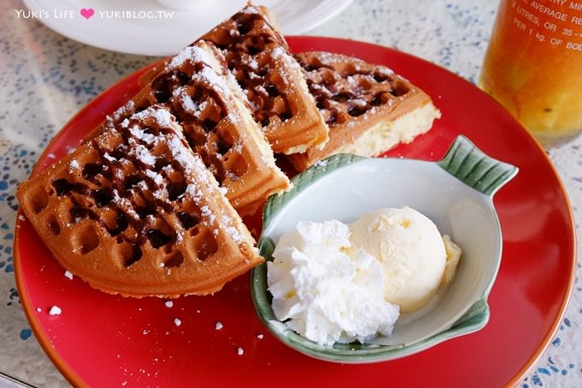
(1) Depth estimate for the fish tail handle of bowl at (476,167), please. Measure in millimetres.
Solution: Seen from the camera, the fish tail handle of bowl at (476,167) lies at a depth of 408mm.
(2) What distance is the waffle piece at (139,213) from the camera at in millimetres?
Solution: Along the camera's viewing axis, the waffle piece at (139,213) is 388mm out.
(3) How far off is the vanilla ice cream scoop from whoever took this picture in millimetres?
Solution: In camera coordinates, the vanilla ice cream scoop has a depth of 380mm.
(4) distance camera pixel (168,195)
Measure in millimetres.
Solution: From the lens, pixel (168,195) is about 388mm away.
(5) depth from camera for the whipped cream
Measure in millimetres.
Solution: In this image, the depth of the whipped cream is roughly 361mm.
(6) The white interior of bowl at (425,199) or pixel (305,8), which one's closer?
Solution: Looking at pixel (305,8) and the white interior of bowl at (425,199), what sits nearer the lens is the white interior of bowl at (425,199).
